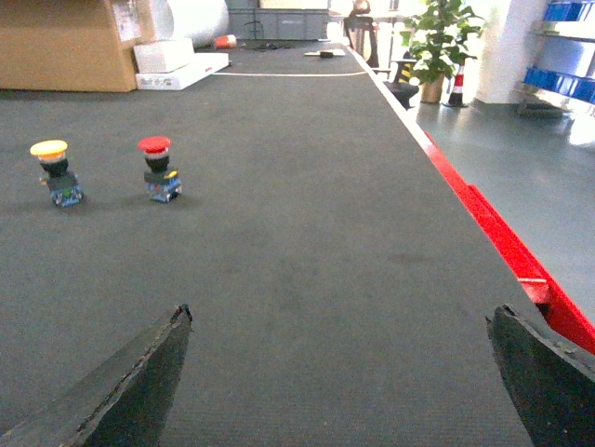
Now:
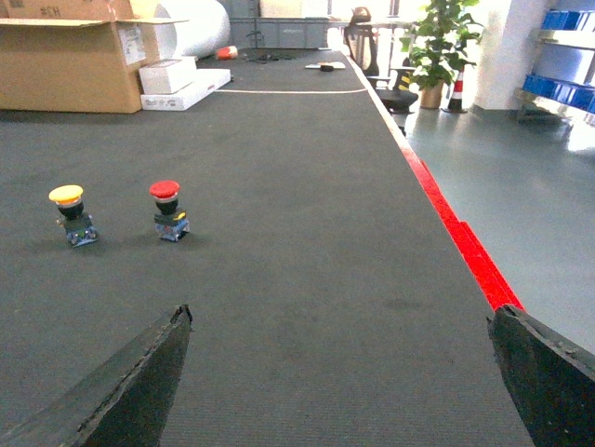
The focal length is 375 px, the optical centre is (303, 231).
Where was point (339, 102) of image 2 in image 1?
[340, 83]
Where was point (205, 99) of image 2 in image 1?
[202, 80]
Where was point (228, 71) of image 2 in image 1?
[226, 55]
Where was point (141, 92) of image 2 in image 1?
[136, 71]
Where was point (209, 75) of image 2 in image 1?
[207, 58]
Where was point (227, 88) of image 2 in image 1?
[225, 71]
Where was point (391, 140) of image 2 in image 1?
[393, 115]
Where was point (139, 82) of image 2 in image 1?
[134, 60]
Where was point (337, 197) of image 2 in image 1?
[337, 164]
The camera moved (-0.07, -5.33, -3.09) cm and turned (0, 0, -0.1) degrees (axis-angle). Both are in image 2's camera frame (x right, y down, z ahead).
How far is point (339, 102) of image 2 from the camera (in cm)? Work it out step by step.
In image 1: (340, 83)
Lens distortion: small
Corrected for the turn = (340, 83) rotated by (0, 0, 0.1) degrees = (340, 83)
Parallax in y = 83 - 102 = -19 px
Pixels from centre = 83 - 231 = -148 px
Depth = (focal length × move down - pixels from centre × move ahead) / parallax = (375 × (-5.33) - (-148) × (-3.09)) / (-19) = (-1998.75 - 457.32) / (-19) = -2456.07 / (-19) = 129.3 cm
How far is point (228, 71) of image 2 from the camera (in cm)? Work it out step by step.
In image 1: (226, 55)
Lens distortion: small
Corrected for the turn = (226, 55) rotated by (0, 0, 0.1) degrees = (226, 55)
Parallax in y = 55 - 71 = -16 px
Pixels from centre = 55 - 231 = -176 px
Depth = (focal length × move down - pixels from centre × move ahead) / parallax = (375 × (-5.33) - (-176) × (-3.09)) / (-16) = (-1998.75 - 543.84) / (-16) = -2542.59 / (-16) = 158.9 cm
